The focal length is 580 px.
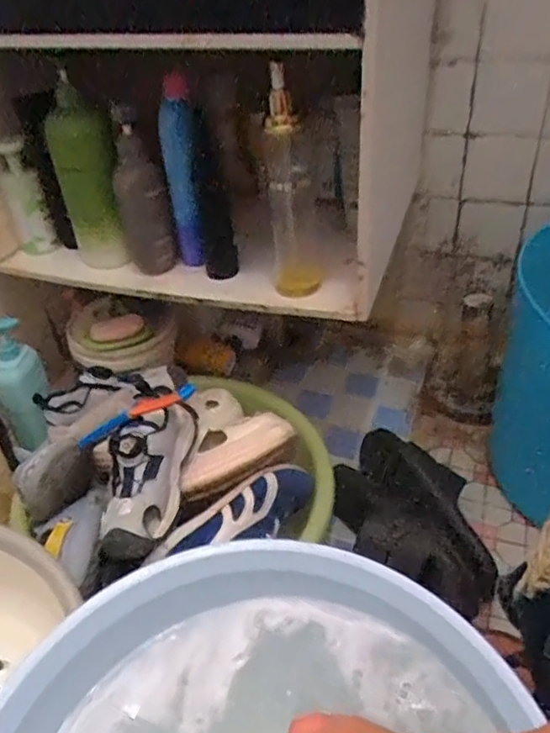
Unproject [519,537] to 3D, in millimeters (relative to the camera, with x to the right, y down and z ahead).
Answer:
(356, 249, 849)

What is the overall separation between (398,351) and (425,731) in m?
0.830

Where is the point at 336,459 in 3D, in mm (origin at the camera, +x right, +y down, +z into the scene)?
(109, 164, 1028)

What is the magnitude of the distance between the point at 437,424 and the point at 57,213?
73.0 centimetres

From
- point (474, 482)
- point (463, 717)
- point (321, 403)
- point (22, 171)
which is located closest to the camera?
point (463, 717)

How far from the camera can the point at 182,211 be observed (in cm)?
77.7

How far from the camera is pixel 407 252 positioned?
3.634ft

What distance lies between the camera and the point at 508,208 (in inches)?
40.07

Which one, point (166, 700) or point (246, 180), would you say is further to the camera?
point (246, 180)

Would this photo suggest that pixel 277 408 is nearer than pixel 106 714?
No

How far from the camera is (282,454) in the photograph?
73.8 cm

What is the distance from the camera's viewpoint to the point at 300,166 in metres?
0.652

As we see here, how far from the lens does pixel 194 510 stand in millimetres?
731

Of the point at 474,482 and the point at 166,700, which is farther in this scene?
the point at 474,482

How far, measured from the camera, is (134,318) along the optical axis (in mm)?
973

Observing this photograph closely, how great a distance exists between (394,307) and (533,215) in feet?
1.062

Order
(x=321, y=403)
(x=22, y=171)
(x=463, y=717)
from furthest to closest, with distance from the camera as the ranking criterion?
(x=321, y=403), (x=22, y=171), (x=463, y=717)

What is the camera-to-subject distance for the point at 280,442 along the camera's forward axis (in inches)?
28.67

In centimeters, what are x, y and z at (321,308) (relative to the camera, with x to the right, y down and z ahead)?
(5.7, -7.1, 71.6)

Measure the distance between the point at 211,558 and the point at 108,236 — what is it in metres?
0.525

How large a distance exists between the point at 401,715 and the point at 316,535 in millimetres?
381

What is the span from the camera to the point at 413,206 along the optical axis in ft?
3.455

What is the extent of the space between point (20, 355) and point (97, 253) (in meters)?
0.211
